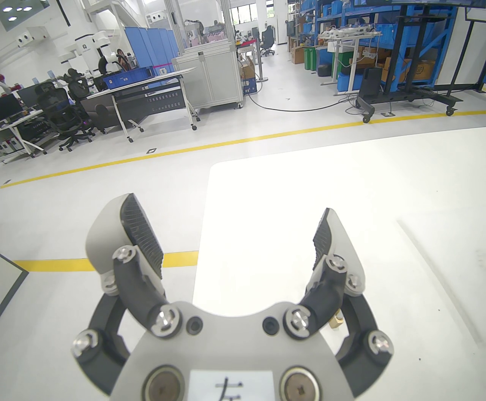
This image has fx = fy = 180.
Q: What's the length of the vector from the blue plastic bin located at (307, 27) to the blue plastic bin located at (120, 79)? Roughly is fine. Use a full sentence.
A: The Euclidean distance from the blue plastic bin located at (307, 27) to the blue plastic bin located at (120, 79) measures 569 centimetres.
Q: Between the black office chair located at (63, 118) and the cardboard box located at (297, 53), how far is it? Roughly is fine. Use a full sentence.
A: The actual distance between the cardboard box located at (297, 53) and the black office chair located at (63, 118) is close to 585 centimetres.
